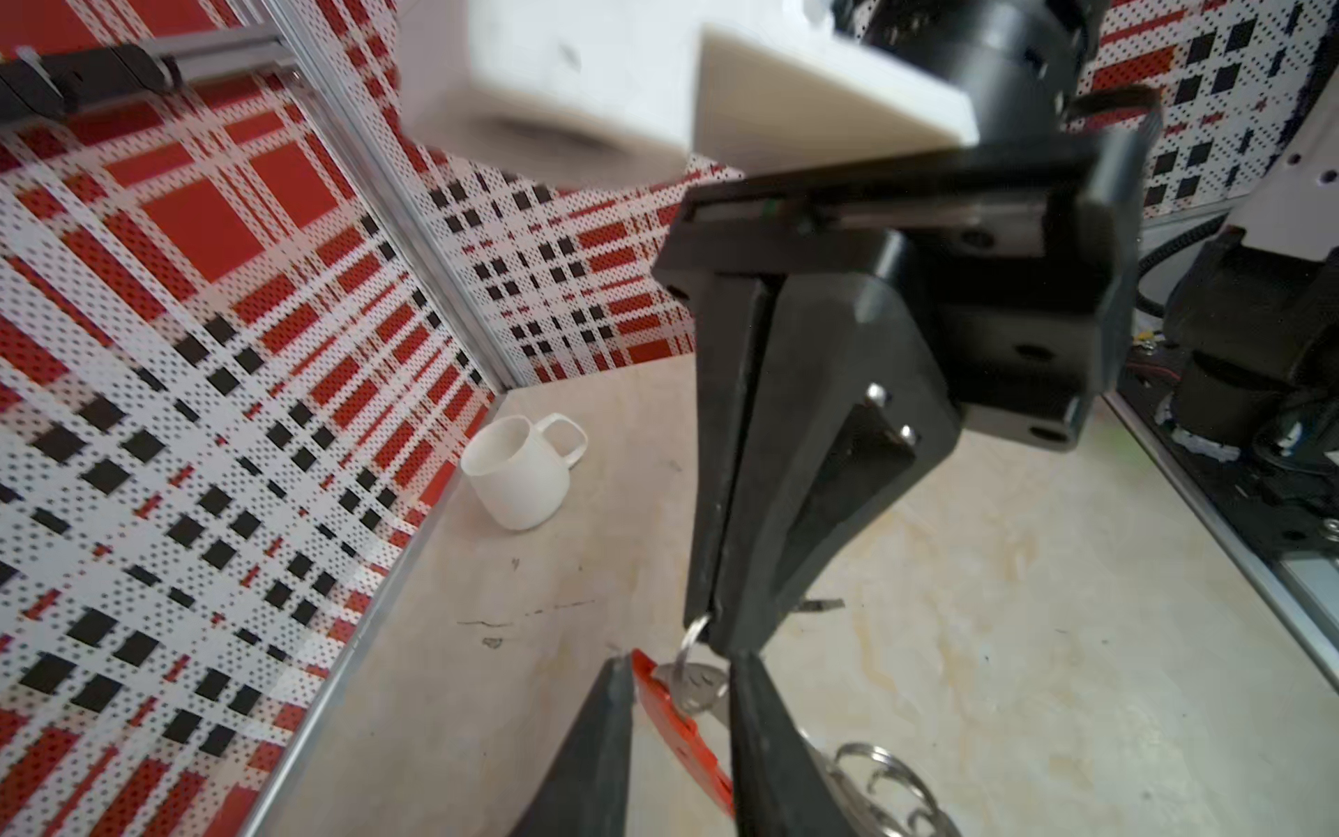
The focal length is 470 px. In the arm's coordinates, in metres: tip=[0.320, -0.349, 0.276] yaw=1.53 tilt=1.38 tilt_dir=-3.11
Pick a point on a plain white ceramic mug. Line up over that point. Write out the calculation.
Plain white ceramic mug: at (513, 466)
Where the gripper would land: below the image
Offset right in the image ≈ -0.228 m
Offset up in the image ≈ 0.297 m
Image right, in the arm's axes = (cos(yaw), sin(yaw)) = (cos(1.53), sin(1.53)) = (0.041, 0.999)
Image up, in the arm's axes = (-sin(yaw), cos(yaw)) = (-0.999, 0.041)
Move = offset right × image right + offset up × image up = -0.228 × (0.041, 0.999) + 0.297 × (-0.999, 0.041) = (-0.306, -0.216) m
Goal = tip + move = (0.320, -0.349) + (-0.306, -0.216) = (0.014, -0.565) m
Distance to move = √((-0.306)² + (-0.216)²) = 0.375 m
Lined up before moving (within 0.02 m)? 0.375 ≥ 0.02, so no
